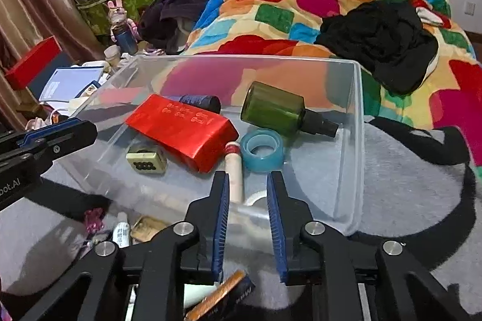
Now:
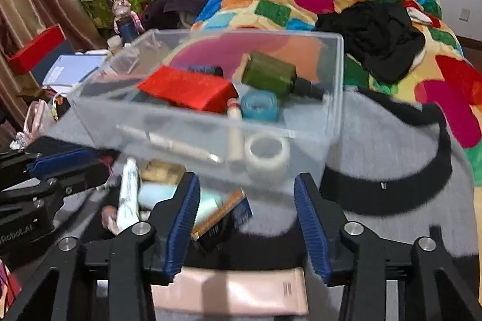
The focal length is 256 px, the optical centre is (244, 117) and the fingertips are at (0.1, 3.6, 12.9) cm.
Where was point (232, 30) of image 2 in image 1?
[232, 42]
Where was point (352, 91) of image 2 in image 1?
[368, 123]
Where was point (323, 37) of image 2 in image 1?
[336, 62]
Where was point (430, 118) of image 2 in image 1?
[455, 156]
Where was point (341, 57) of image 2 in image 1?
[358, 87]
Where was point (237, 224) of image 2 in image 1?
[239, 299]
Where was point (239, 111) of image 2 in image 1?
[239, 158]
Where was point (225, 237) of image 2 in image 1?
[227, 313]
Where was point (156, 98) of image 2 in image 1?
[145, 138]
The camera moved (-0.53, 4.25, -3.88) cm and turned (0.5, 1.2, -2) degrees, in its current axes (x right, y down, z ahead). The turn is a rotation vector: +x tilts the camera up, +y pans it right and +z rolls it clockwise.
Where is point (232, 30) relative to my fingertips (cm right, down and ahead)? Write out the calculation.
Match in image 1: (232, 42)
Lens distortion: too large to triangulate
Depth ≈ 29.3 cm
Right of the camera ≈ -1.3 cm
Down from the camera ≈ -10.4 cm
From the fingertips = (right, down, depth) − fingertips = (-1.3, -10.4, 29.3) − (0.1, 3.6, 12.9) = (-1.4, -14.0, 16.4) cm
Between the fingers? no
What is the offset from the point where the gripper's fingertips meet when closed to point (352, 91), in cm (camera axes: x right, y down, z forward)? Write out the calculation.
Match in image 1: (368, 123)
Lens distortion: too large to triangulate
Depth ≈ 27.5 cm
Right of the camera ≈ 12.4 cm
Down from the camera ≈ -3.0 cm
From the fingertips = (right, down, depth) − fingertips = (12.4, -3.0, 27.5) − (0.1, 3.6, 12.9) = (12.3, -6.6, 14.6) cm
Between the fingers? no
